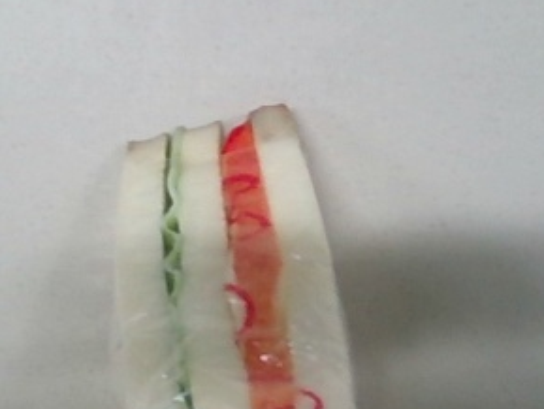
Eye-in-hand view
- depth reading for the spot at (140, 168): 19.3 cm
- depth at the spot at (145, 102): 20.6 cm
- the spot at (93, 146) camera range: 20.6 cm
